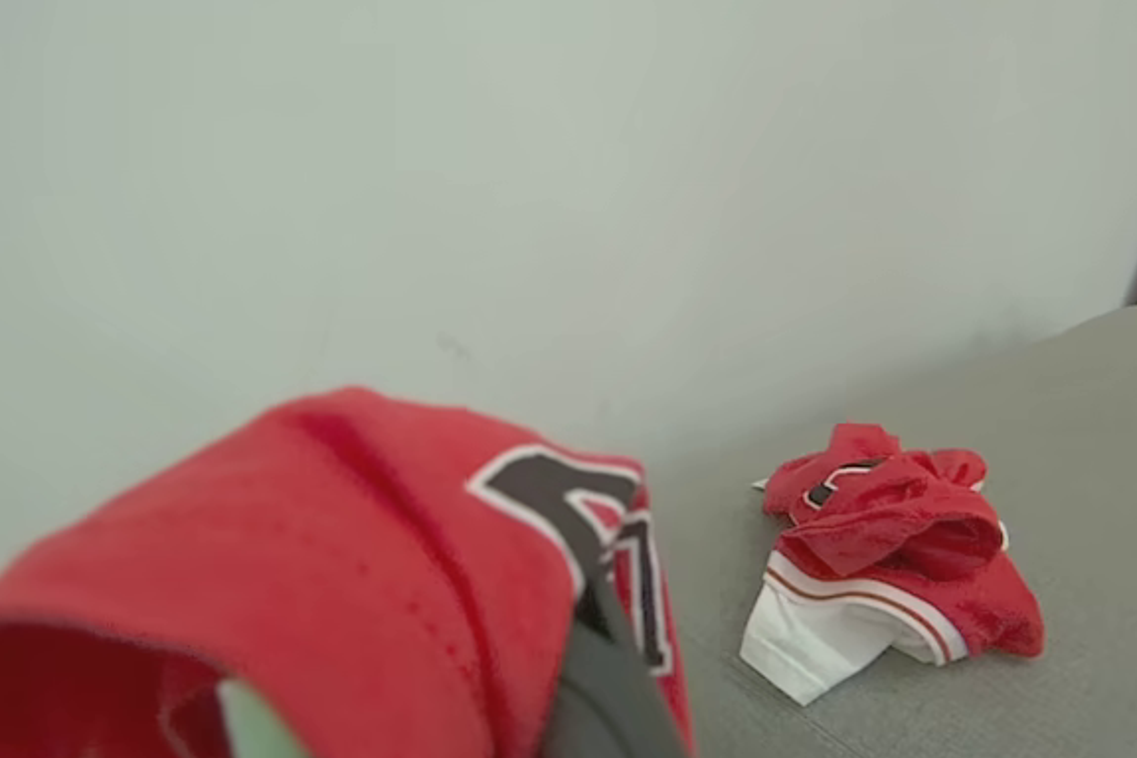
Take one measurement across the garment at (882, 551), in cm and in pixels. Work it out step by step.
Actual size ≈ 13.1 cm
Endpoints: (764, 576), (1004, 526)
Apparent size = √((1004 - 764)² + (576 - 526)²) = 245 px
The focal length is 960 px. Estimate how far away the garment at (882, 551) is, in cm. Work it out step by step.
Distance from the camera = focal length × actual size / apparent size = 960 × 13.1 / 245 = 51.3 cm
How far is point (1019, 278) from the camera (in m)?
1.263
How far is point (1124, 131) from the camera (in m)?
1.300
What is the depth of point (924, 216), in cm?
104.1
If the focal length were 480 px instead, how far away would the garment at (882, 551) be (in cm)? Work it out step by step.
Distance from the camera = focal length × actual size / apparent size = 480 × 13.1 / 245 = 25.7 cm
